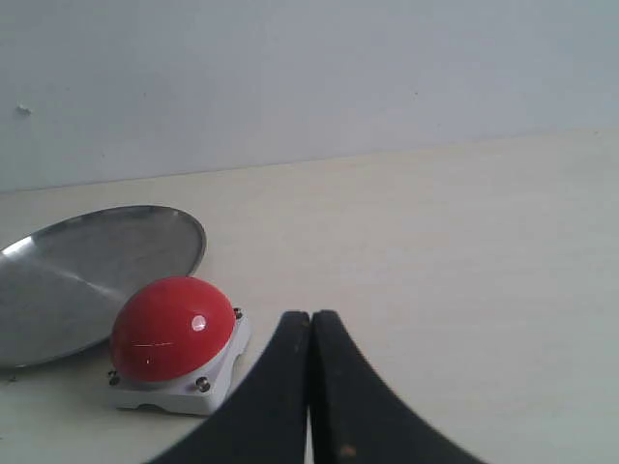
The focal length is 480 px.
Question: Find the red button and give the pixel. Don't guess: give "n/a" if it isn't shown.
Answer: <175, 330>

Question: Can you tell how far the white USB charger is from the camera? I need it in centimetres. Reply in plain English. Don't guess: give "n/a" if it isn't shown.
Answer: n/a

